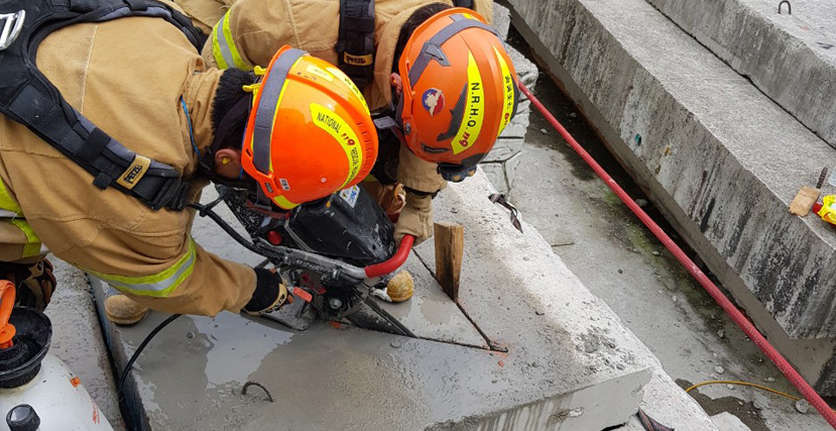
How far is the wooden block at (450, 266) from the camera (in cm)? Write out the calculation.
Endpoints: (451, 222), (451, 298)
Actual span ≈ 32.7 cm
Span in pixels = 298 − 222 = 76 px
Focal length ≈ 720 px
Depth = focal length × actual span / span in pixels = 720 × 32.7 / 76 = 309.8 cm
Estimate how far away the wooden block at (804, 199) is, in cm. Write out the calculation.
Endpoints: (812, 187), (796, 215)
Actual span ≈ 18.5 cm
Span in pixels = √((812 − 796)² + (215 − 187)²) = 32 px
Depth = focal length × actual span / span in pixels = 720 × 18.5 / 32 = 416.2 cm
